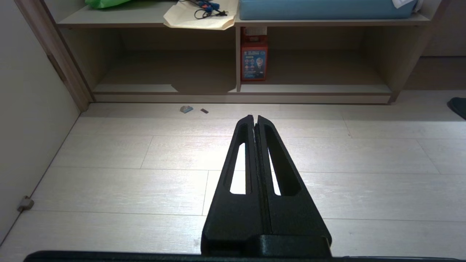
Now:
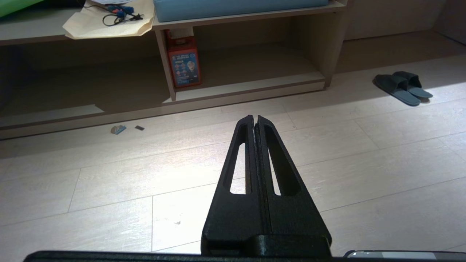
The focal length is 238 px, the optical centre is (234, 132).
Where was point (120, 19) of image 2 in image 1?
[207, 14]
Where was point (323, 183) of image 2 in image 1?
[370, 193]
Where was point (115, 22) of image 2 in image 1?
[203, 16]
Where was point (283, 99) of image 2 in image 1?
[342, 107]
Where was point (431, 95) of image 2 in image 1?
out of view
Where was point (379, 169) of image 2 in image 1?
[435, 193]
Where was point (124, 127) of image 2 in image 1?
[191, 108]
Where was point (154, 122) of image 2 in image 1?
[218, 108]
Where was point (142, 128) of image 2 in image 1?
[207, 112]
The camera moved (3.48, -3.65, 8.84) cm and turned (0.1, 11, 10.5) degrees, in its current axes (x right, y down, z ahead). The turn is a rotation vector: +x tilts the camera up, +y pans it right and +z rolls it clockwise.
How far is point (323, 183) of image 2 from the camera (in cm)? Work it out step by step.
Match in image 1: (370, 193)
Lens distortion: small
Corrected for the turn = (370, 193) rotated by (-0.1, -11, -10.5) degrees = (323, 169)
Disparity in y = 169 − 183 = -14 px
Pixels from centre = 169 − 132 = 37 px
Depth = (focal length × move down − pixels from centre × move ahead) / disparity = (238 × (-3.65) − 37 × 8.84) / (-14) = (-868.7 − 327.08) / (-14) = -1195.78 / (-14) = 85.4 cm
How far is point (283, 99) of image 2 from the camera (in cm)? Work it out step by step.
Match in image 1: (342, 107)
Lens distortion: small
Corrected for the turn = (342, 107) rotated by (-0.1, -11, -10.5) degrees = (285, 95)
Disparity in y = 95 − 99 = -4 px, too small to triangulate
Depth by eye ≈ 123.5 cm
